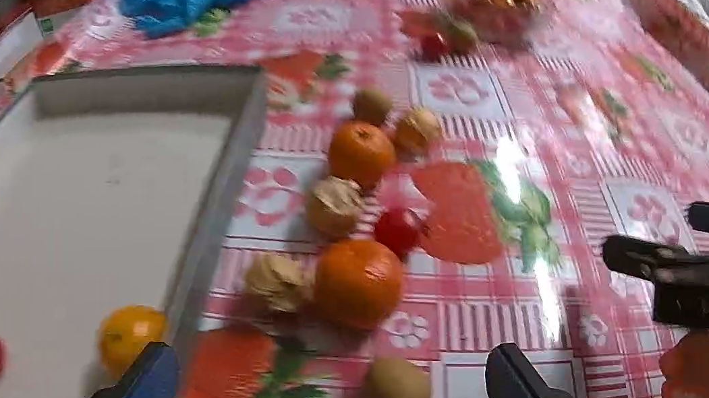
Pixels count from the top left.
In reality, the orange at 359,274 is 0.036 meters wide.
The tray at 96,198 sits 0.225 meters from the camera.
Measured in 3D, the distance from the tray at 96,198 to the tomato at 400,228 is 0.179 meters.
